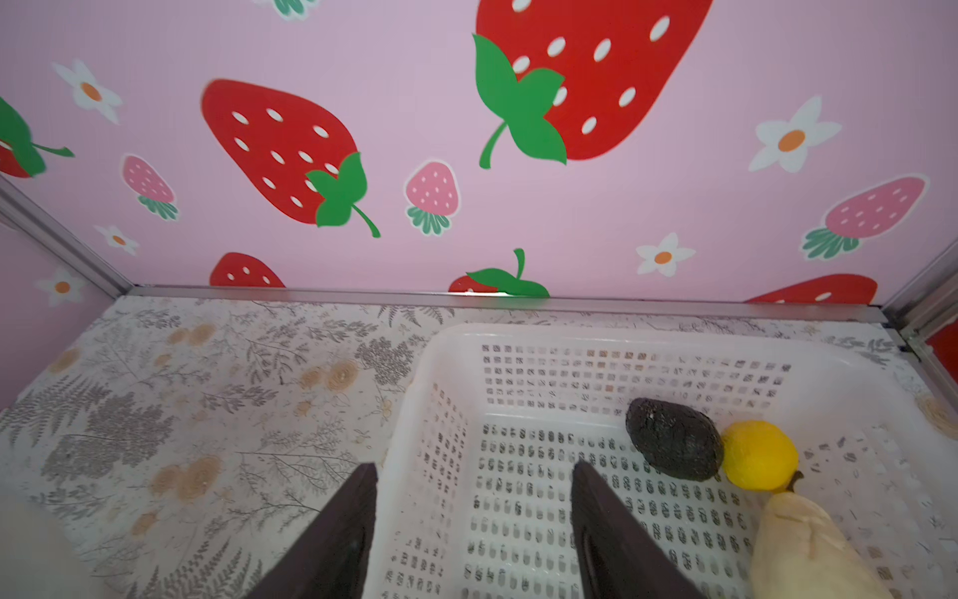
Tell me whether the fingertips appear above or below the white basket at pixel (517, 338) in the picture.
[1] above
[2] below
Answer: 2
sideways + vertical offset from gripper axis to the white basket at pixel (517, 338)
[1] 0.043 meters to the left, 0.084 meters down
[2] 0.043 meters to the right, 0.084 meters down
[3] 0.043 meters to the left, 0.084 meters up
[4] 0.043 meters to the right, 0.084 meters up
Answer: 2
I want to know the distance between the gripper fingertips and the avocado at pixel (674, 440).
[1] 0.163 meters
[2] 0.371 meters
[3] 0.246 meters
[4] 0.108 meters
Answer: 3
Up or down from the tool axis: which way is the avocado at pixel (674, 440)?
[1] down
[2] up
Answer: 1
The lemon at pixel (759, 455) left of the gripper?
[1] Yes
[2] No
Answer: 2
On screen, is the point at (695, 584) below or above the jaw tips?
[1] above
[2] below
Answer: 2
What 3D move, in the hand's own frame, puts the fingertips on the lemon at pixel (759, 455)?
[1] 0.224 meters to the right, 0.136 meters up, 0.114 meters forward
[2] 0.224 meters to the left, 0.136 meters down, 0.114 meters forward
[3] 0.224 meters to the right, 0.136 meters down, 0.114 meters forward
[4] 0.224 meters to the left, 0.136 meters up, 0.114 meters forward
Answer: 3
